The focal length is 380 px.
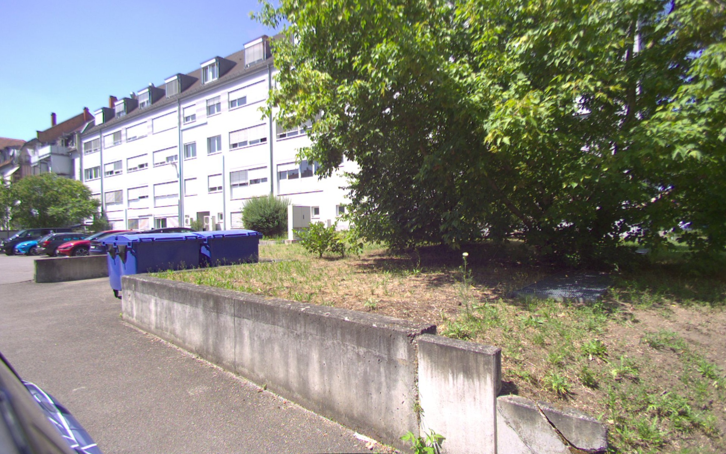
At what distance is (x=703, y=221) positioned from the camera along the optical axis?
14.6 ft

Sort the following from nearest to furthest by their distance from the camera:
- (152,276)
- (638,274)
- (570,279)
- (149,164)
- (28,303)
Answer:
(570,279) < (638,274) < (152,276) < (28,303) < (149,164)

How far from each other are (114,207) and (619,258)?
154 feet

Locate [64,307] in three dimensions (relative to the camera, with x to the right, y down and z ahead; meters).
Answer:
(-5.83, 1.57, 7.51)

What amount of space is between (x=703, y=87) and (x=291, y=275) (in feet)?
15.6

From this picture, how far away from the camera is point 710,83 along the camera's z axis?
3.11m

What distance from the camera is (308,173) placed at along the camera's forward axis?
29.5 meters

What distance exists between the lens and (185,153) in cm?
3322

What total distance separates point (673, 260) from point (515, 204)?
126 inches

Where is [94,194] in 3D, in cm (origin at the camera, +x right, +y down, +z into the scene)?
(-3030, -349, 4347)

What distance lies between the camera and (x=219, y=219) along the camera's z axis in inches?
1201

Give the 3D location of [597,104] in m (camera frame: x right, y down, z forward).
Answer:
(2.13, -1.04, 3.34)

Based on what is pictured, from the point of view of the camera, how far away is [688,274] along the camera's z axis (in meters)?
4.62

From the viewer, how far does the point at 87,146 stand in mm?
45071

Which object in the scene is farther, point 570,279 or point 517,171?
point 517,171

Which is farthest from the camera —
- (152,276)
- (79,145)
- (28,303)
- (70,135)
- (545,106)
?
(70,135)

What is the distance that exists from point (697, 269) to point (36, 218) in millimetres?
52071

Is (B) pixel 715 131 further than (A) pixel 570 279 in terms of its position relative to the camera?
No

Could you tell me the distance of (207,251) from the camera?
7.21 meters

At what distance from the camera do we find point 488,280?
4401 mm

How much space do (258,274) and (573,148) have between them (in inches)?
170

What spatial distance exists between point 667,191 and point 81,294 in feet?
36.4

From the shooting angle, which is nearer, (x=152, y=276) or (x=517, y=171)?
(x=517, y=171)
